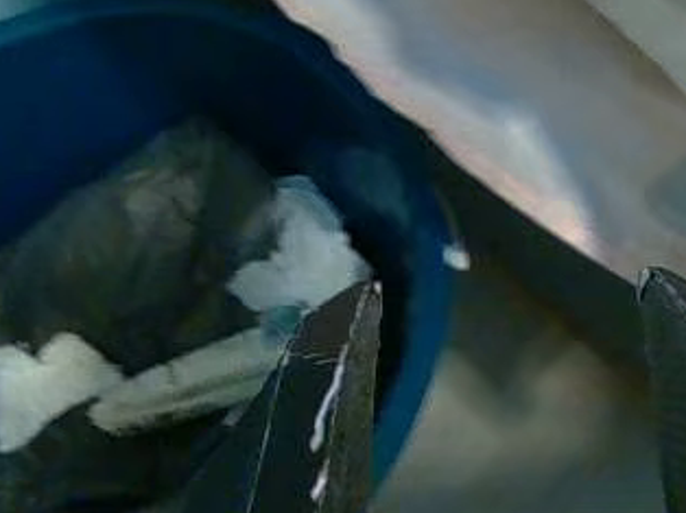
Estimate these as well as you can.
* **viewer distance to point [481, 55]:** 24.4 cm
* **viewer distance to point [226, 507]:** 7.9 cm
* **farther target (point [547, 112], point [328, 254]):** point [328, 254]
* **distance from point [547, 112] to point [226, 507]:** 19.6 cm
